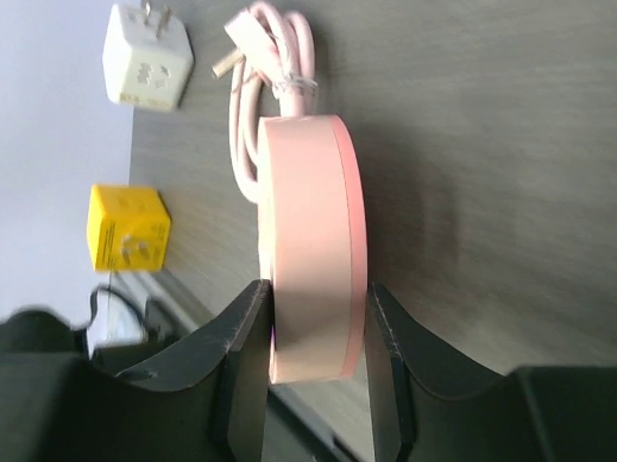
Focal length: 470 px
Tell me how far into the scene the point at 560,101 sits, measured from the camera.
Answer: 13 cm
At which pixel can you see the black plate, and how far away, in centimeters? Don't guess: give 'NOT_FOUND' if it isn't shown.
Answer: NOT_FOUND
What distance separates the white cube plug from the camera? Don't guess: give 'NOT_FOUND' if it isn't shown.
Answer: 36 cm
Point to a yellow cube plug. Don't guess: give 'NOT_FOUND' if it isn't shown.
Answer: 127,242
